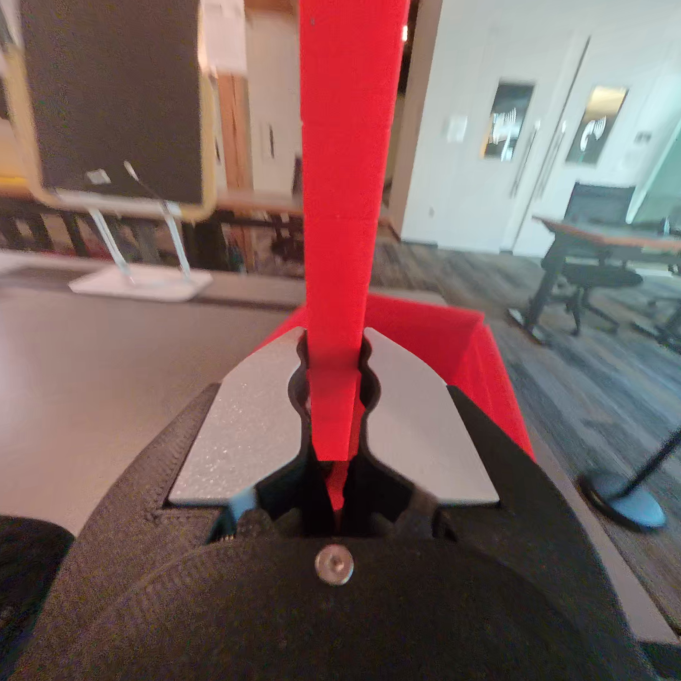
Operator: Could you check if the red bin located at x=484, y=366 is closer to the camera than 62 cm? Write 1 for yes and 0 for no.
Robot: 1
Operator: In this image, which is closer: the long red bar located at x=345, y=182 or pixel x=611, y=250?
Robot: the long red bar located at x=345, y=182
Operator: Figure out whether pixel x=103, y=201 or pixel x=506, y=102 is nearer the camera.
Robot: pixel x=103, y=201
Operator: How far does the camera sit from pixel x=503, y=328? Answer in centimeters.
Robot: 239.0 cm
